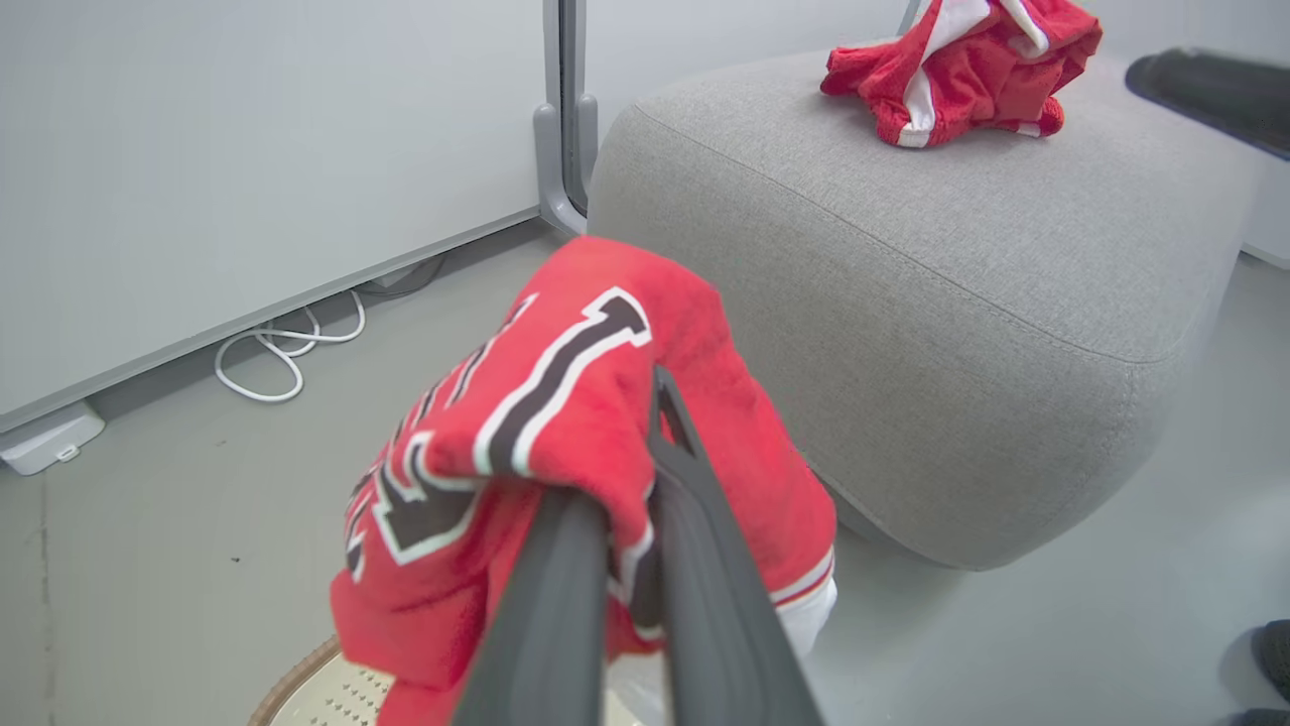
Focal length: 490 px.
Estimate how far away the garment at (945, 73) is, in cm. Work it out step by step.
Real size ~ 20.1 cm
Endpoints: (827, 73), (1080, 73)
Size in pixels = 1080 - 827 = 253 px
Distance from the camera = focal length * real size / size in pixels = 490 * 20.1 / 253 = 38.9 cm
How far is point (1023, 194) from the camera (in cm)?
37.2
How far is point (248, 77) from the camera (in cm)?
48.5
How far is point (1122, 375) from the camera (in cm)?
29.1
